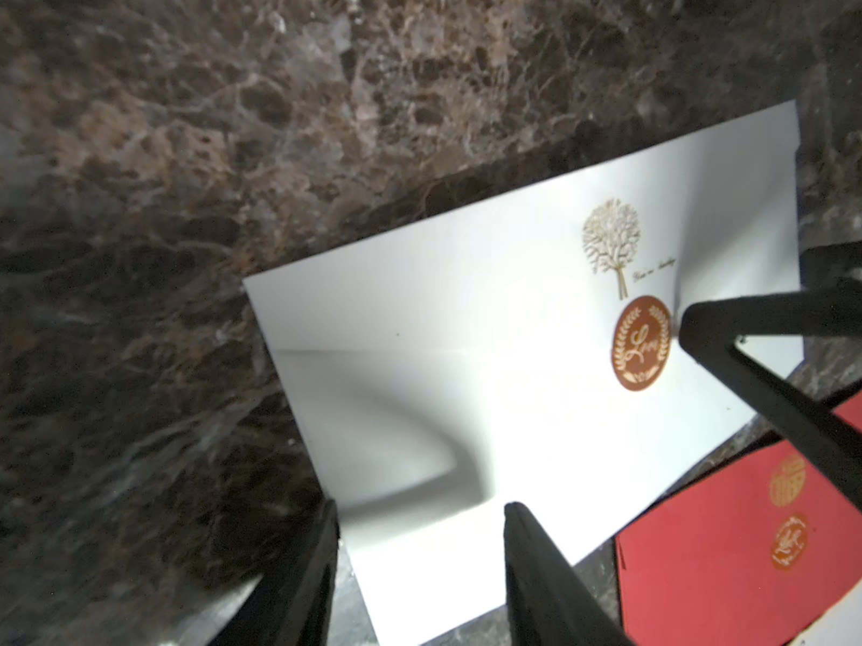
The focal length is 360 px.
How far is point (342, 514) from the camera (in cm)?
9.6
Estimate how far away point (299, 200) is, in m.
0.086
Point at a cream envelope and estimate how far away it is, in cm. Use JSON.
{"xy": [442, 337], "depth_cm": 10.0}
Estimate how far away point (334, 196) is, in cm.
8.9
